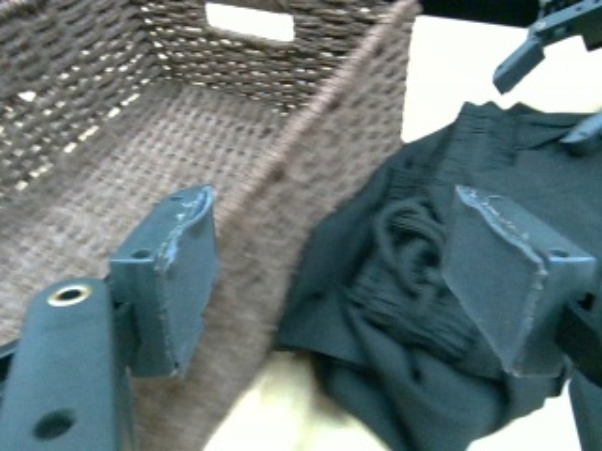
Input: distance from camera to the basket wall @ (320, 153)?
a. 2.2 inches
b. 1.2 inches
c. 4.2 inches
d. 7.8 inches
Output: d.
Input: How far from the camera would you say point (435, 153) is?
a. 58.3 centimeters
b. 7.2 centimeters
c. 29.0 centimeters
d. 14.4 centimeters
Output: c.
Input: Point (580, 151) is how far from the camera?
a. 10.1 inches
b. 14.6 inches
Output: a.
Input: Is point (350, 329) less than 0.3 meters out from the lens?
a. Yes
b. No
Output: a.
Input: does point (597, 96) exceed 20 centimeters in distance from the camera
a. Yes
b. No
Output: a.
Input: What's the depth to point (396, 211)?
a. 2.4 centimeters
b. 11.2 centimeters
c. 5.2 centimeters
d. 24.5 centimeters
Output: d.
